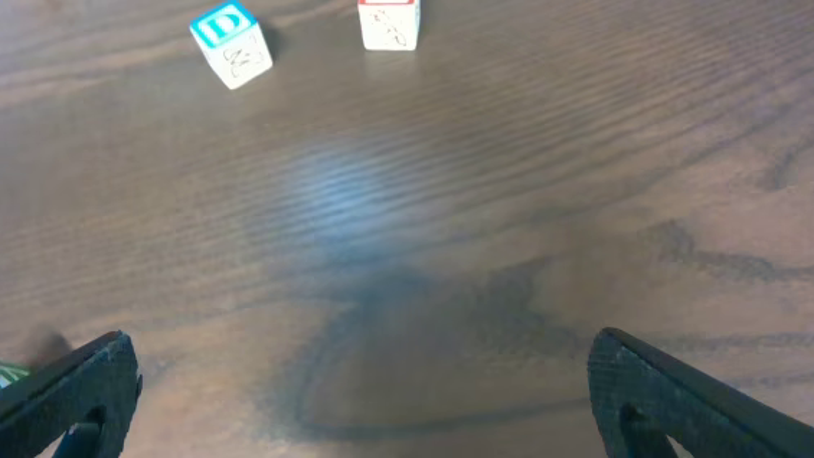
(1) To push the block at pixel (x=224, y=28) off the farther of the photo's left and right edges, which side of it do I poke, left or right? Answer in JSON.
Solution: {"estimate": "left"}
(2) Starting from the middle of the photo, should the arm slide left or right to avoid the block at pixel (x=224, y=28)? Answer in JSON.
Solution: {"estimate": "right"}
